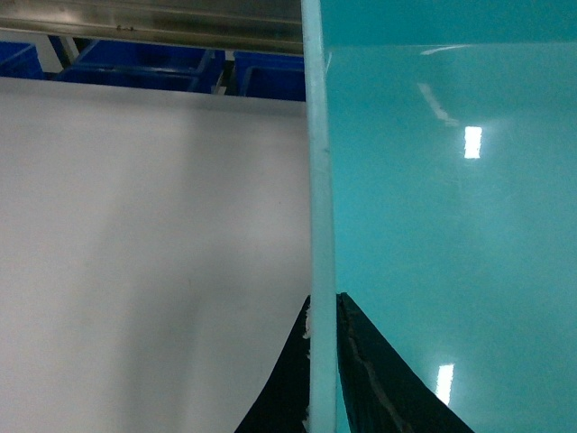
Tell which is farther away: pixel (459, 309) or pixel (288, 348). Return JSON.
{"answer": "pixel (459, 309)"}

Give me the range from the camera to the turquoise tub at (450, 180). Use cm. Return JSON.
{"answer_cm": 17.4}

The turquoise tub at (450, 180) and pixel (462, 66): distance? Use cm. Return JSON.
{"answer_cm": 6.2}

